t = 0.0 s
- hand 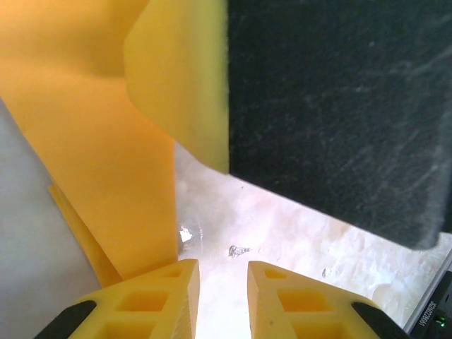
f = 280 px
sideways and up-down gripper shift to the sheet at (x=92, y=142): left by 3.8 cm and up by 4.5 cm
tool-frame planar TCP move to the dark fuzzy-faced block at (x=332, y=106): right by 1.3 cm and up by 6.4 cm
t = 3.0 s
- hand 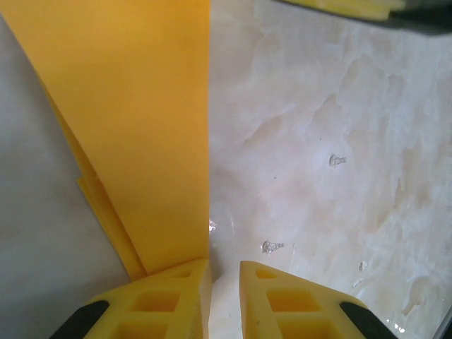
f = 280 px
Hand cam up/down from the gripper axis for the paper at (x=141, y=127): up
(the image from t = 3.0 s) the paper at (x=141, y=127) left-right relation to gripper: left
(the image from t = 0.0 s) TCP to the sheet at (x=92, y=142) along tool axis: 0.5 cm
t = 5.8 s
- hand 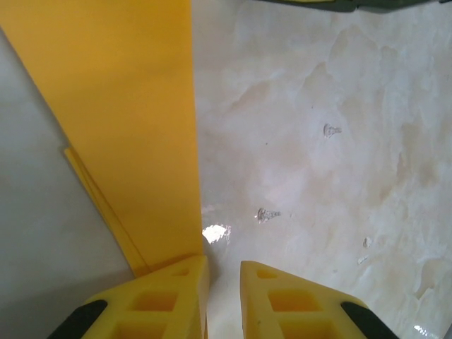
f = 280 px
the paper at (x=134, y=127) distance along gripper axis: 0.6 cm
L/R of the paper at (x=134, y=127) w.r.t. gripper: left
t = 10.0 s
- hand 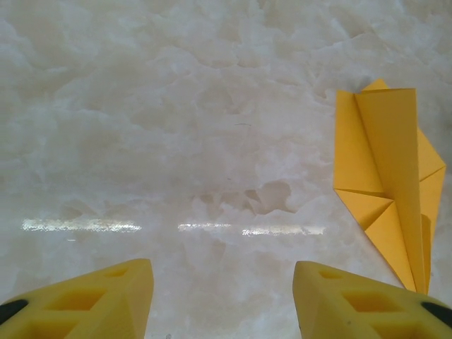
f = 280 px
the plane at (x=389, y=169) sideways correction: right by 14.5 cm
